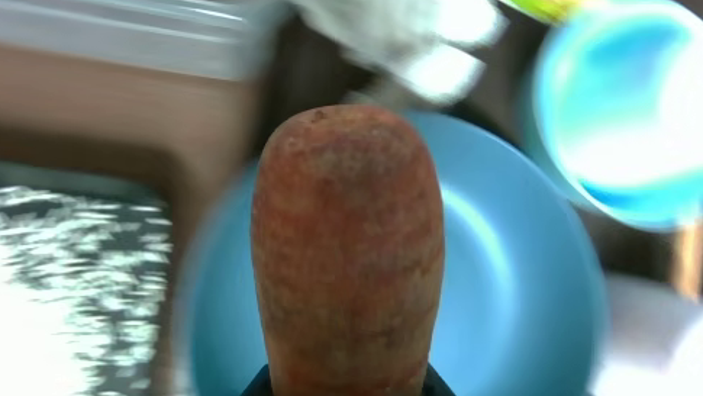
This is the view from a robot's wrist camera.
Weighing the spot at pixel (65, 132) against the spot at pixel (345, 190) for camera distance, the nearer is the spot at pixel (345, 190).
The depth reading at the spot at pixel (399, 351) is 6.9 centimetres.
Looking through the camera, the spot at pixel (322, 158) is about 6.8 centimetres away.
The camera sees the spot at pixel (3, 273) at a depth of 22.9 centimetres.
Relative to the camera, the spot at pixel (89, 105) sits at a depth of 24.6 centimetres.
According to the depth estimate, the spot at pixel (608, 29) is 26.2 centimetres from the camera.
